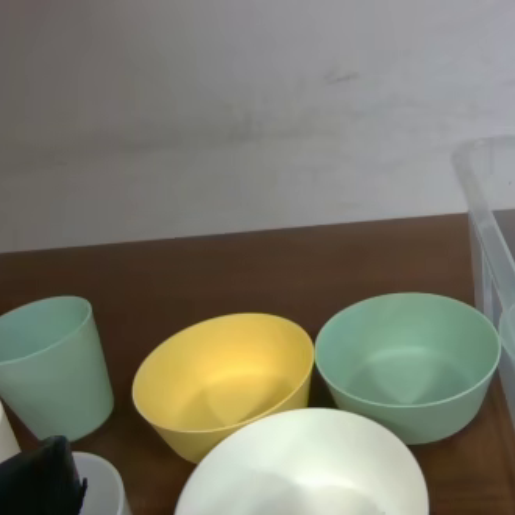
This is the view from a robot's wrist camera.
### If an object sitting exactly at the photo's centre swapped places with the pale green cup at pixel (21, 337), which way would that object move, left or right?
Left

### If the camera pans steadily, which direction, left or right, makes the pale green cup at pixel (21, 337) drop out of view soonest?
Right

